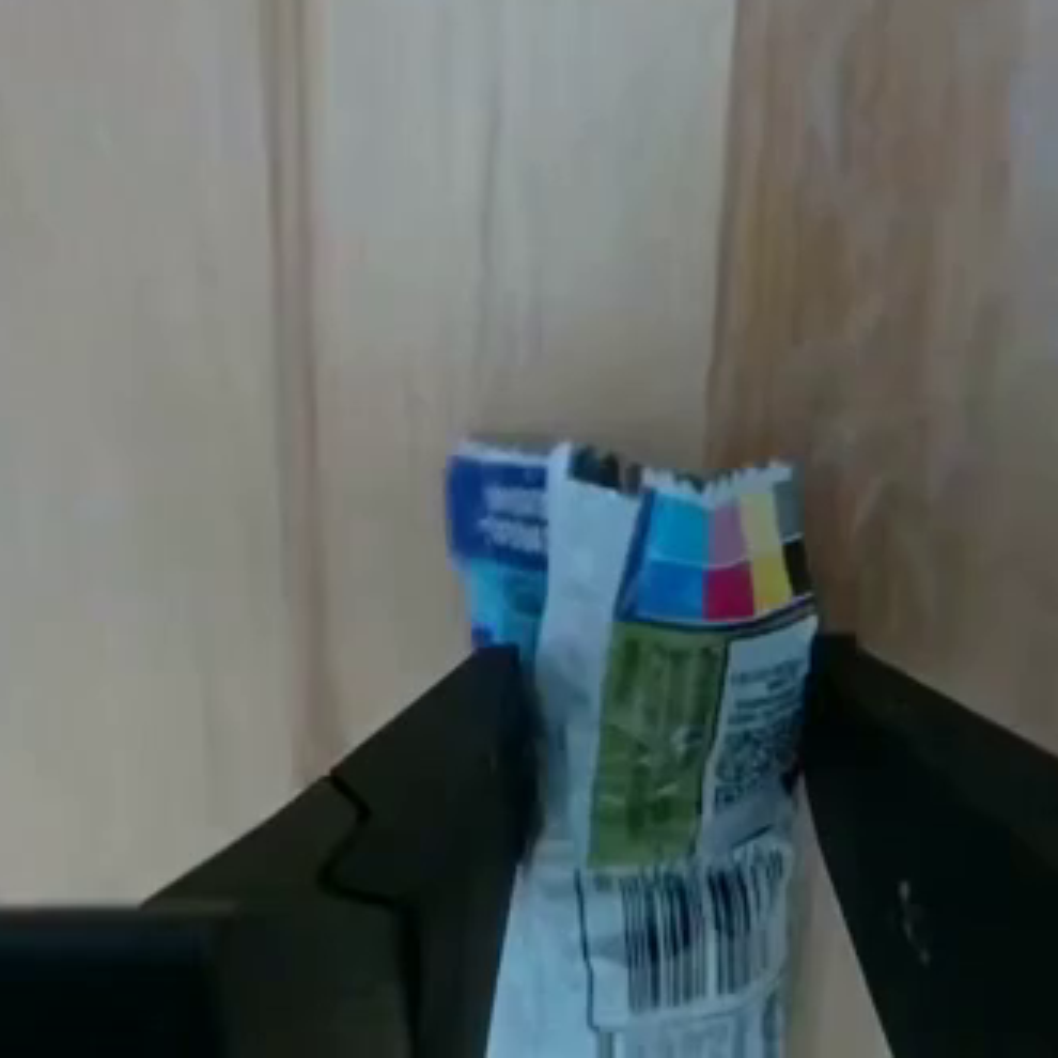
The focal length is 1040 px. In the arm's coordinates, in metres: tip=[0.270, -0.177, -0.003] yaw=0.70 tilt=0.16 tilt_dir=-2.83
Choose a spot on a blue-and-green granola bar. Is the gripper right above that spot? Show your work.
Blue-and-green granola bar: at (639, 658)
Going straight down, the gripper lands at: (652, 673)
Gap right in the image ~ -0.001 m
Gap up in the image ~ 0.007 m
Image right, in the arm's axes = (cos(yaw), sin(yaw)) = (cos(0.70), sin(0.70)) = (0.765, 0.644)
Image up, in the arm's axes = (-sin(yaw), cos(yaw)) = (-0.644, 0.765)
Move = gap right * image right + gap up * image up = -0.001 * (0.765, 0.644) + 0.007 * (-0.644, 0.765) = (-0.005, 0.005) m
Goal = tip + move = (0.270, -0.177) + (-0.005, 0.005) = (0.265, -0.172) m
Length of the move = sqrt((-0.005)**2 + 0.005**2) = 0.007 m
Lined up (within 0.02 m)? 0.007 < 0.02, so yes
